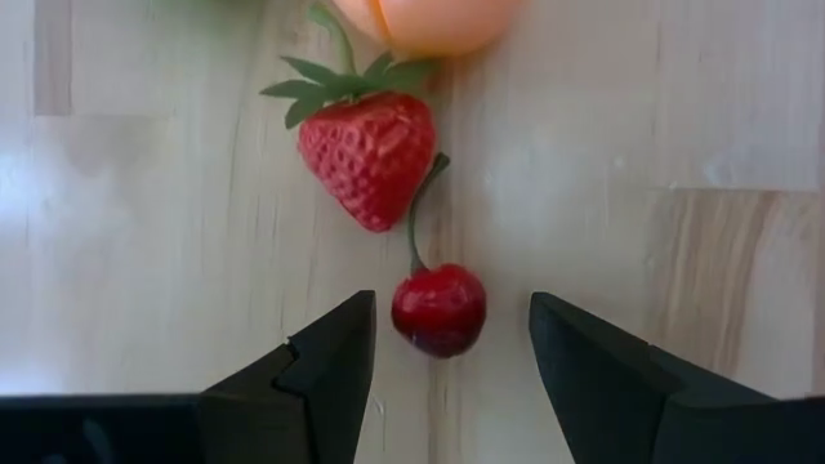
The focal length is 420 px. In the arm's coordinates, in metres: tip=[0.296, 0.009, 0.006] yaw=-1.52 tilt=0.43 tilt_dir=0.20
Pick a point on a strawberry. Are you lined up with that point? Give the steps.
Strawberry: at (368, 155)
Going straight down, the gripper lands at: (454, 308)
Gap right in the image ≈ -0.019 m
Gap up in the image ≈ 0.034 m
Image right, in the arm's axes = (cos(yaw), sin(yaw)) = (cos(-1.52), sin(-1.52)) = (0.051, -0.999)
Image up, in the arm's axes = (-sin(yaw), cos(yaw)) = (0.999, 0.051)
Move = gap right × image right + gap up × image up = -0.019 × (0.051, -0.999) + 0.034 × (0.999, 0.051) = (0.033, 0.021) m
Target = tip + move = (0.296, 0.009) + (0.033, 0.021) = (0.329, 0.030) m
Length of the move = √(0.033² + 0.021²) = 0.039 m
Lined up (within 0.02 m)? 0.039 ≥ 0.02, so no
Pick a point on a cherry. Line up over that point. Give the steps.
Cherry: at (438, 309)
Going straight down, the gripper lands at: (454, 308)
Gap right in the image ≈ -0.004 m
Gap up in the image ≈ 0.000 m
Image right, in the arm's axes = (cos(yaw), sin(yaw)) = (cos(-1.52), sin(-1.52)) = (0.051, -0.999)
Image up, in the arm's axes = (-sin(yaw), cos(yaw)) = (0.999, 0.051)
Move = gap right × image right + gap up × image up = -0.004 × (0.051, -0.999) + 0.000 × (0.999, 0.051) = (0.000, 0.004) m
Target = tip + move = (0.296, 0.009) + (0.000, 0.004) = (0.296, 0.013) m
Length of the move = √(0.000² + 0.004²) = 0.004 m
Lined up to begin with (within 0.02 m)? 0.004 < 0.02, so yes
